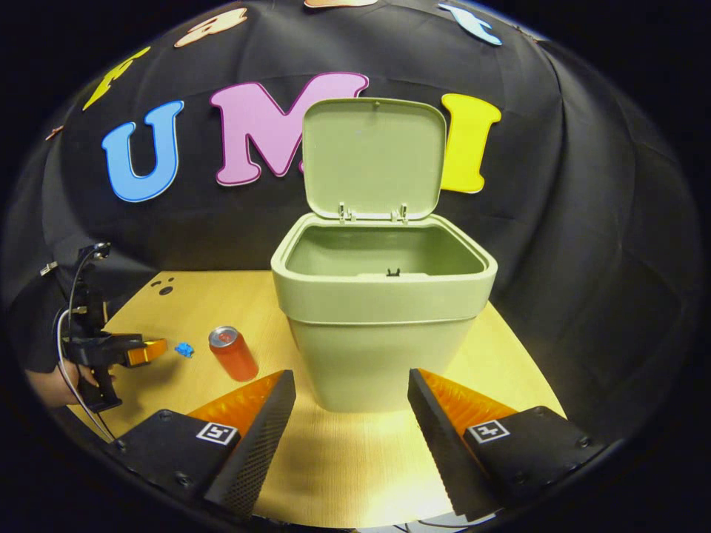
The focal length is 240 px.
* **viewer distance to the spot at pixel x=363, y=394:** 259 mm
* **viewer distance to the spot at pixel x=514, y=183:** 505 mm
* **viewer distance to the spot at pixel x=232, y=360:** 321 mm
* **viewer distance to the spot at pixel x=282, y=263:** 197 mm
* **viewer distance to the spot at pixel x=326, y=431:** 274 mm
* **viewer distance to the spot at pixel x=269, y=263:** 705 mm
